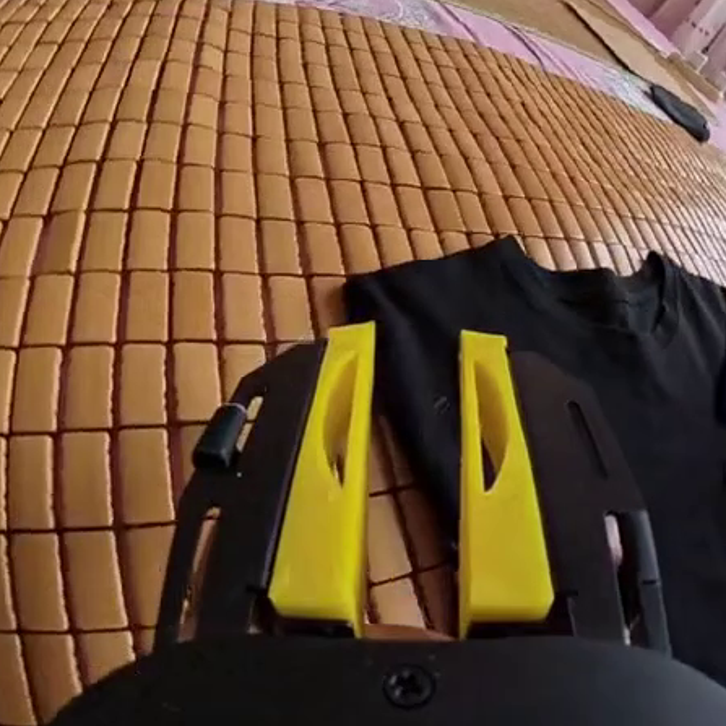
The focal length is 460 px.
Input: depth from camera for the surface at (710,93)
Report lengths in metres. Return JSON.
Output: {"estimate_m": 0.896}
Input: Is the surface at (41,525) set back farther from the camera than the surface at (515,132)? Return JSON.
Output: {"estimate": false}
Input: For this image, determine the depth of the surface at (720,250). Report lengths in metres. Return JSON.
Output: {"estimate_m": 0.467}
